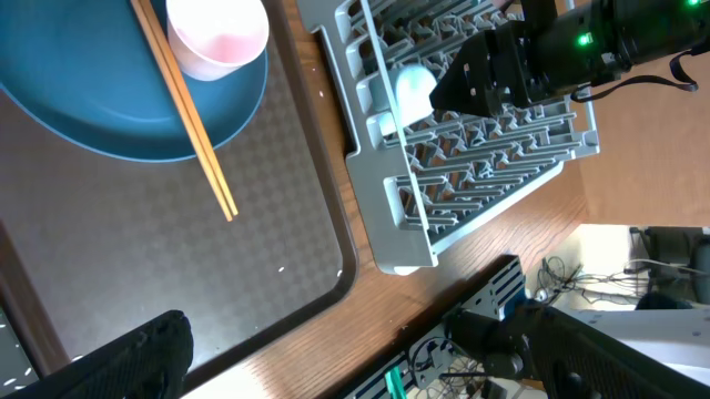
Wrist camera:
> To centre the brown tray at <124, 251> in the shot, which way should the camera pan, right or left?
left
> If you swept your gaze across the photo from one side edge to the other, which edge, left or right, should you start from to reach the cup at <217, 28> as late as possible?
right
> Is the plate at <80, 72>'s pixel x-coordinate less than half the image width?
yes
